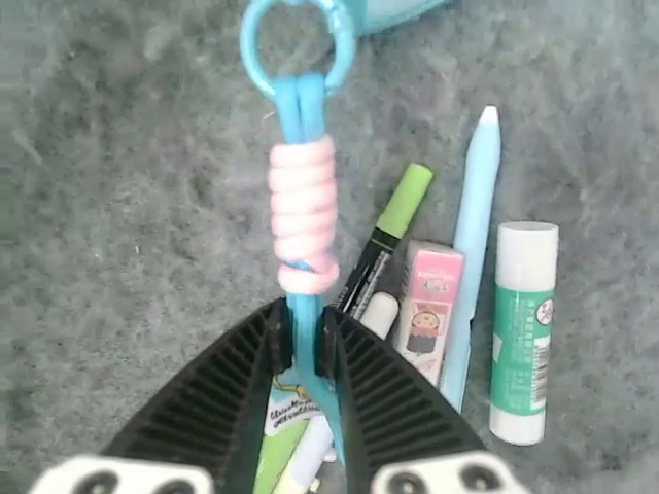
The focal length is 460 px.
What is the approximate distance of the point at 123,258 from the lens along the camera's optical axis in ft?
0.53

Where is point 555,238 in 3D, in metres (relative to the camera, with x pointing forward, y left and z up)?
(0.162, -0.075, 0.003)

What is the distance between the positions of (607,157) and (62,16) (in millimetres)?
189

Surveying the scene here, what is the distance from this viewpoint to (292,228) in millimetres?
114

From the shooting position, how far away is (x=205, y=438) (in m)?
0.08

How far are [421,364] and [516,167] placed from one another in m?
0.08

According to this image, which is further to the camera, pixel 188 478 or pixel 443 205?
pixel 443 205

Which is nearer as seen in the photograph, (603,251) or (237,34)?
(237,34)

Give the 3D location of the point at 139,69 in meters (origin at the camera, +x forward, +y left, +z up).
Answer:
(0.149, 0.064, 0.057)

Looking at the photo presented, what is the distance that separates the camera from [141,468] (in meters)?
0.07

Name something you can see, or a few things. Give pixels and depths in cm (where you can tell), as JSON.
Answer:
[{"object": "green-and-white glue stick", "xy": [523, 330], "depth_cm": 16.5}, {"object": "blue pull cord", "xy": [301, 186]}, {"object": "pink eraser", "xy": [427, 308], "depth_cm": 16.0}, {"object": "pale blue pen", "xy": [470, 258], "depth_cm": 16.4}, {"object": "green-capped marker", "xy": [387, 236], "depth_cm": 16.1}]

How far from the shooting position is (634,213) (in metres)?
0.18

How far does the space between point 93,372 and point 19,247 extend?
5.1cm

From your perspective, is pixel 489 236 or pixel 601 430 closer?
pixel 489 236

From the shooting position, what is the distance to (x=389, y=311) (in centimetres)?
16.7

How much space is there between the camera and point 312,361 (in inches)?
5.22

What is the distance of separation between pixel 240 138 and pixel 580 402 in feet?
0.55

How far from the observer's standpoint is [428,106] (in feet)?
0.53
